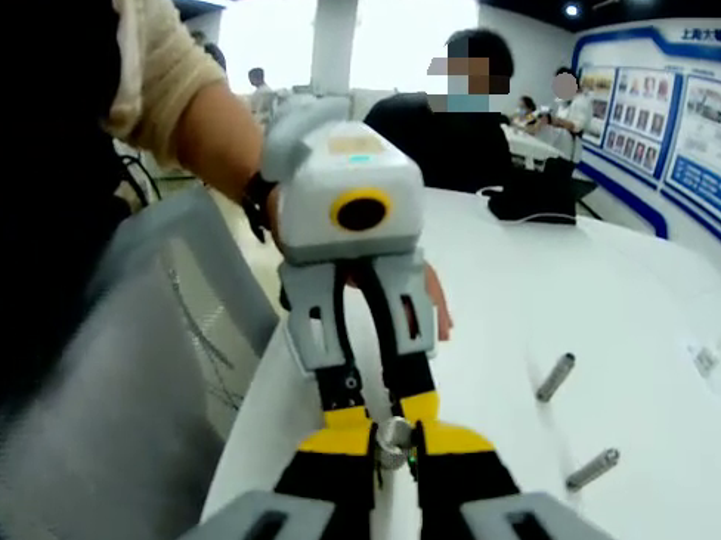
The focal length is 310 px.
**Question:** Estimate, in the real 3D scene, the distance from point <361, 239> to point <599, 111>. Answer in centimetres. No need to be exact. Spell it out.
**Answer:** four hundred nine centimetres

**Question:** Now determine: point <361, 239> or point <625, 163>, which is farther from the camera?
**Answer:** point <625, 163>

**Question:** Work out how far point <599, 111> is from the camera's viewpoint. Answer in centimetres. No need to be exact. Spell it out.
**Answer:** two hundred fifty centimetres

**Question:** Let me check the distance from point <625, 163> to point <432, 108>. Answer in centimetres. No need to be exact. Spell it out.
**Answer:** two hundred ninety-two centimetres

